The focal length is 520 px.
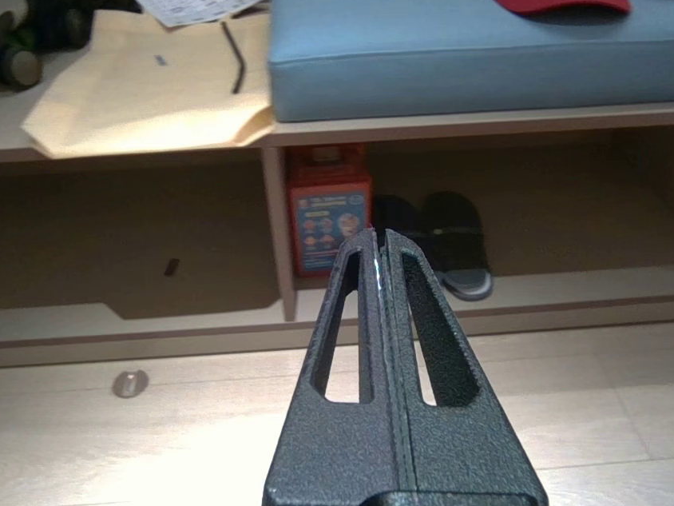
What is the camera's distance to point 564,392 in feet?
2.764

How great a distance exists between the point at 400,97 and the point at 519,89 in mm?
151

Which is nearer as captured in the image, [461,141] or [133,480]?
[133,480]

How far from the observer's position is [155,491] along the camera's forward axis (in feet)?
2.404

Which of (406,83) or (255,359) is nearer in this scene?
(406,83)

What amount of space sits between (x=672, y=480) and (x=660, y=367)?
0.668ft

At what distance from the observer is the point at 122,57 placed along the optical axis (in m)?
0.821

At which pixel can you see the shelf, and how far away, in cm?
[579,287], 91.3 cm

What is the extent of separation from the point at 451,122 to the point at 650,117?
0.258m

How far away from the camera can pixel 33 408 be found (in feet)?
2.750

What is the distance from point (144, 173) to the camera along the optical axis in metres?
1.185

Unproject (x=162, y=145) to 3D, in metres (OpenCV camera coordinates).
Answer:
(-0.206, -0.127, 0.614)

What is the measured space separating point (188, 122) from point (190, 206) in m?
0.476

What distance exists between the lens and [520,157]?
1.201 meters

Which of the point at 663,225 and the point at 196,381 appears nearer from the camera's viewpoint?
the point at 196,381

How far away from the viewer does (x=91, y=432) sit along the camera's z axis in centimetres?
80.5

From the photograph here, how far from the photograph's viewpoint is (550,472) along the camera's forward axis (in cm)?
74.4

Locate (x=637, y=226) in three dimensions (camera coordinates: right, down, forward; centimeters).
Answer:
(58.8, -5.1, 102.1)
